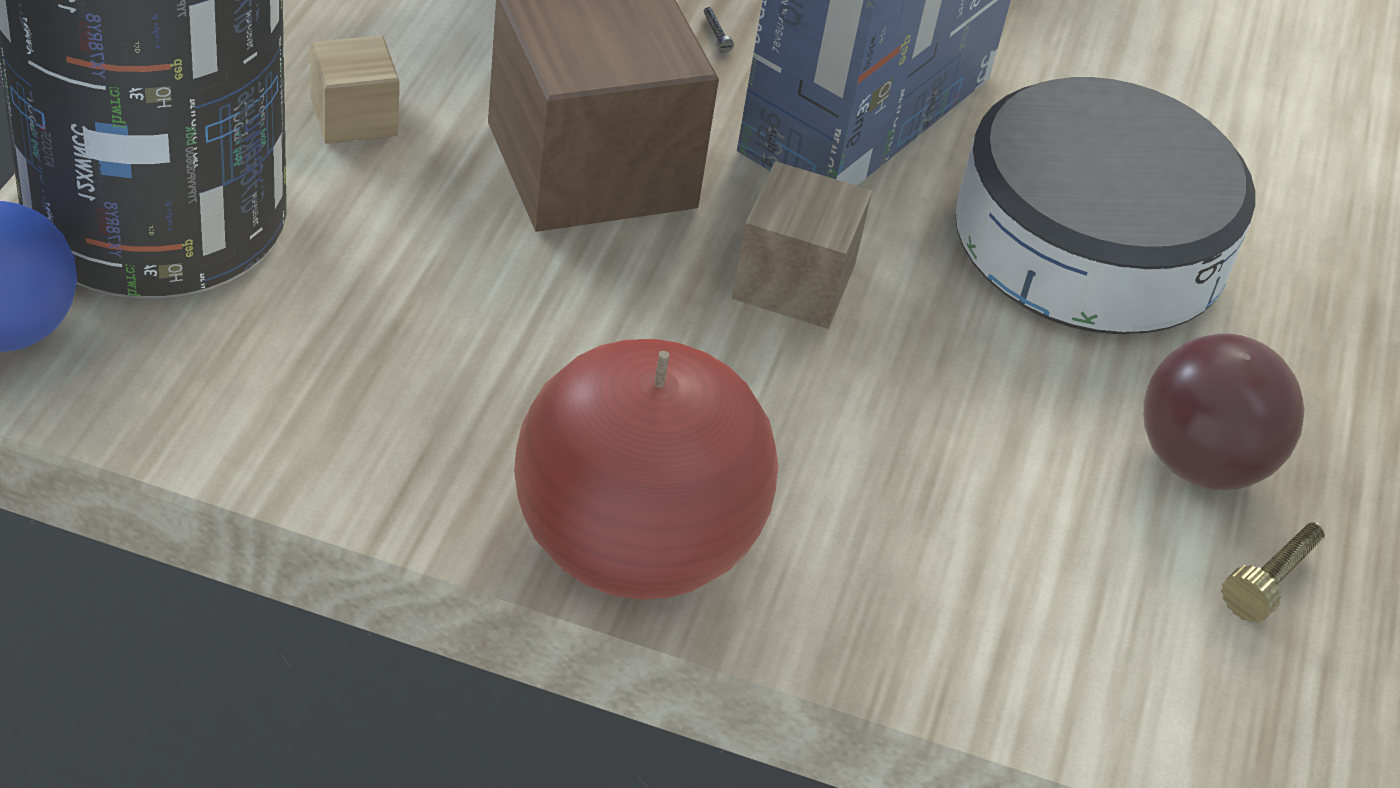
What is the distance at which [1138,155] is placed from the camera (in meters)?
0.65

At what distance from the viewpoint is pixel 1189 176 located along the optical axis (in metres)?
0.65

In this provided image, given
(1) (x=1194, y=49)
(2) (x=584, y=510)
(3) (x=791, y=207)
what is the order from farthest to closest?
(1) (x=1194, y=49)
(3) (x=791, y=207)
(2) (x=584, y=510)

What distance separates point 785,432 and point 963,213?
0.10m

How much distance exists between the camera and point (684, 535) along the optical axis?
521mm

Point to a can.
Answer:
(1104,205)

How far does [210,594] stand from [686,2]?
865 mm

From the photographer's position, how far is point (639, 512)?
1.698ft

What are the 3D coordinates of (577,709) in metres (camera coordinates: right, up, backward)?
(-0.082, -0.210, -1.462)

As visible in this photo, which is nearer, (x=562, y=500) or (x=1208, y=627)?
(x=562, y=500)

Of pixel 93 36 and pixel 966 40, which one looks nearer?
pixel 93 36

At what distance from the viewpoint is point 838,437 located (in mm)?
606

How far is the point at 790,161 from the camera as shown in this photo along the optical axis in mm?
672

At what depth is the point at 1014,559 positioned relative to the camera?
58.3 cm

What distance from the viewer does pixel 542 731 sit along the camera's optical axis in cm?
144.7

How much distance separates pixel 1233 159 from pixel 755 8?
0.570ft

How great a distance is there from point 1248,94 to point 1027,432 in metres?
0.19

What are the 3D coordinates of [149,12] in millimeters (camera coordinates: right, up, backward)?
(-134, 93, -537)
